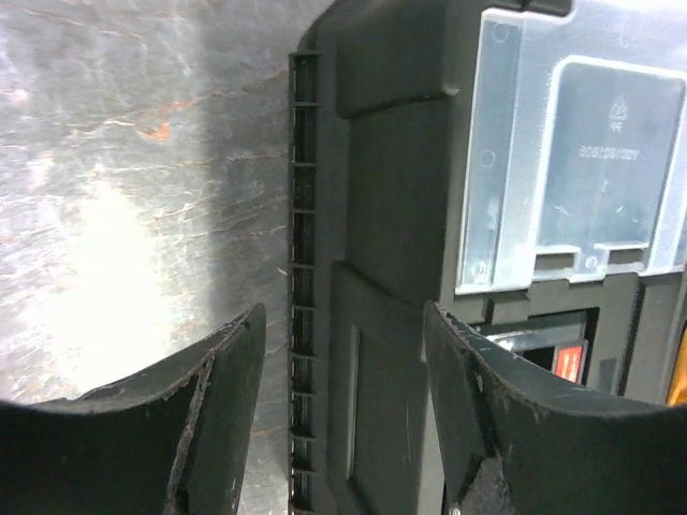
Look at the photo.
1. Say whether the arm needs to shift left or right to align with the red label.
Right.
2. How far past the fingertips, in the pointing direction, is the red label?
It's 1.1 cm.
